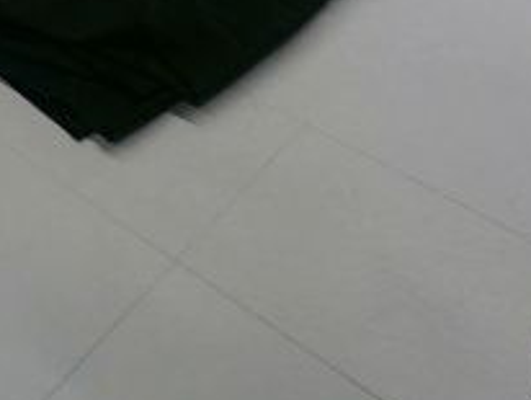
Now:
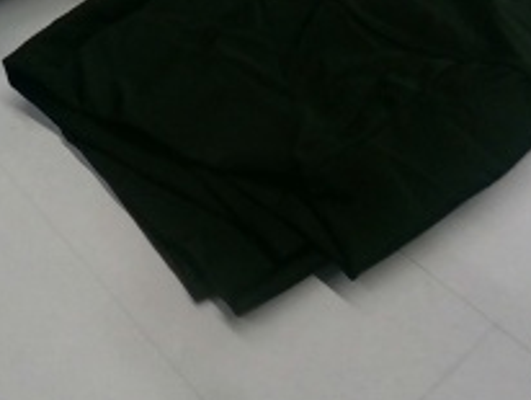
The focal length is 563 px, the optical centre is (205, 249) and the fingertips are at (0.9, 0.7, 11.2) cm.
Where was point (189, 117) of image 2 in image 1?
[55, 9]
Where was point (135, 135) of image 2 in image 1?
[11, 27]
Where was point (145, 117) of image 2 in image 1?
[18, 13]
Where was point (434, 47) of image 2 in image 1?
out of view
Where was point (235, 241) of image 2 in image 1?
[103, 92]
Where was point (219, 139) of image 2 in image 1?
[82, 22]
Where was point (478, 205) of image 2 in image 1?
[286, 50]
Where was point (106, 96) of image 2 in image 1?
out of view
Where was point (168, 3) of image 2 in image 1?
out of view
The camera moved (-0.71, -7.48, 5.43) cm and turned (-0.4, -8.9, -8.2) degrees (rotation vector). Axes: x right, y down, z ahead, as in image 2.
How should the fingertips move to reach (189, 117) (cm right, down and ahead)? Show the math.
Same point in image 1: (55, 9)
Lens distortion: small
Corrected for the turn = (55, 9) rotated by (0.4, 8.9, 8.2) degrees = (180, -2)
Parallax in y = -2 − 117 = -119 px
Pixels from centre = -2 − 249 = -251 px
Depth = (focal length × move down − pixels from centre × move ahead) / parallax = (563 × (-7.48) − (-251) × 5.43) / (-119) = (-4211.24 − (-1362.93)) / (-119) = -2848.31 / (-119) = 23.9 cm
Right of the camera = (x − centre x) × depth / focal length = (189 − 205) × 23.9 / 563 = -0.7 cm
Down from the camera = (y − centre y) × depth / focal length = (117 − 249) × 23.9 / 563 = -5.6 cm
Offset = (right, down, depth) − fingertips = (-0.7, -5.6, 23.9) − (0.9, 0.7, 11.2) = (-1.6, -6.3, 12.7) cm
If I closed now, would that point be between the fingertips? no
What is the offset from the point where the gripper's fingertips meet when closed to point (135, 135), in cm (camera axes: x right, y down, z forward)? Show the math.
Same point in image 1: (11, 27)
Lens distortion: small
Corrected for the turn = (11, 27) rotated by (0.4, 8.9, 8.2) degrees = (136, 12)
Parallax in y = 12 − 135 = -123 px
Pixels from centre = 12 − 249 = -237 px
Depth = (focal length × move down − pixels from centre × move ahead) / parallax = (563 × (-7.48) − (-237) × 5.43) / (-123) = (-4211.24 − (-1286.91)) / (-123) = -2924.33 / (-123) = 23.8 cm
Right of the camera = (x − centre x) × depth / focal length = (135 − 205) × 23.8 / 563 = -3.0 cm
Down from the camera = (y − centre y) × depth / focal length = (135 − 249) × 23.8 / 563 = -4.8 cm
Offset = (right, down, depth) − fingertips = (-3.0, -4.8, 23.8) − (0.9, 0.7, 11.2) = (-3.9, -5.5, 12.6) cm
If I closed now, would that point be between the fingertips? no
